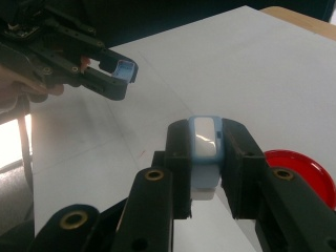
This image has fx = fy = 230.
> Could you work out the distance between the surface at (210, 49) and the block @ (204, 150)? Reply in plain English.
It comes to 14.4 inches.
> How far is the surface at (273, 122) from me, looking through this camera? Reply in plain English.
10.4 inches.
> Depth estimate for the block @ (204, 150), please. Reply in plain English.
About 3.1 inches.
